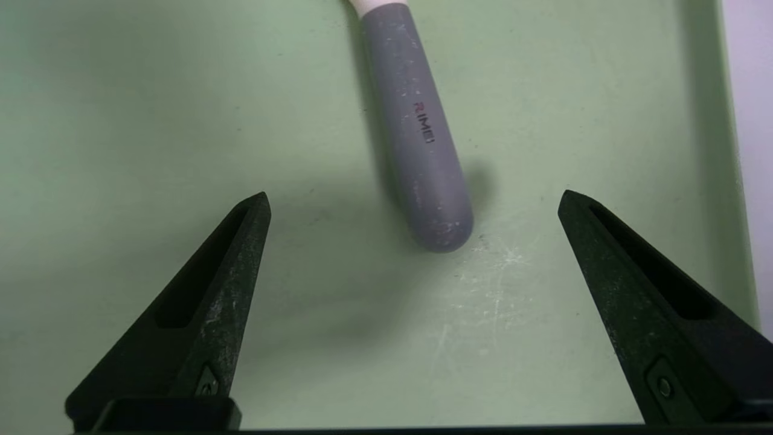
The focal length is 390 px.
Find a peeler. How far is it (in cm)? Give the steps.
Position in the image: (416, 133)
Edge pixels: (383, 130), (444, 112)
Size in pixels = √((444 − 383)² + (130 − 112)²) = 64 px
Actual size ≈ 2.1 cm
Distance from the camera = focal length × actual size ÷ size in pixels = 390 × 2.1 ÷ 64 = 12.8 cm
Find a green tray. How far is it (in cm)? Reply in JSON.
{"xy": [151, 121], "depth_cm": 13.4}
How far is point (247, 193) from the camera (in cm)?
14.1
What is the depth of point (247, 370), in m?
0.147
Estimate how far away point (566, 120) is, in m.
0.155
